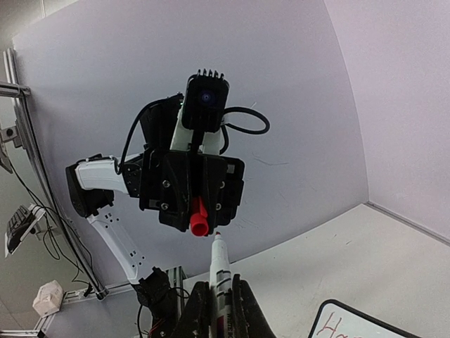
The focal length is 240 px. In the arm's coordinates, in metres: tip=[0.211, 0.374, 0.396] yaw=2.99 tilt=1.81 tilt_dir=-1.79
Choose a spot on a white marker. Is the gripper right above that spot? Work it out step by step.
White marker: at (219, 269)
Spot straight below the gripper: below the picture
Error right in the picture ≈ 0.000 m
Error up in the picture ≈ 0.009 m
Picture right, in the arm's axes = (cos(yaw), sin(yaw)) = (cos(2.99), sin(2.99)) = (-0.989, 0.151)
Picture up, in the arm's axes = (-sin(yaw), cos(yaw)) = (-0.151, -0.989)
Move = error right × picture right + error up × picture up = 0.000 × (-0.989, 0.151) + 0.009 × (-0.151, -0.989) = (-0.001, -0.009) m
Target = tip + move = (0.211, 0.374) + (-0.001, -0.009) = (0.210, 0.365) m
Length of the move = √((-0.001)² + (-0.009)²) = 0.009 m
Lined up (within 0.02 m)? 0.009 < 0.02, so yes
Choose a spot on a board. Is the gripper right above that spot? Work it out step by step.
Board: at (338, 320)
Spot straight below the gripper: below the picture
Error right in the picture ≈ 0.097 m
Error up in the picture ≈ 0.122 m
Picture right, in the arm's axes = (cos(yaw), sin(yaw)) = (cos(2.99), sin(2.99)) = (-0.989, 0.151)
Picture up, in the arm's axes = (-sin(yaw), cos(yaw)) = (-0.151, -0.989)
Move = error right × picture right + error up × picture up = 0.097 × (-0.989, 0.151) + 0.122 × (-0.151, -0.989) = (-0.114, -0.106) m
Target = tip + move = (0.211, 0.374) + (-0.114, -0.106) = (0.097, 0.268) m
Length of the move = √((-0.114)² + (-0.106)²) = 0.156 m
Lined up (within 0.02 m)? 0.156 ≥ 0.02, so no
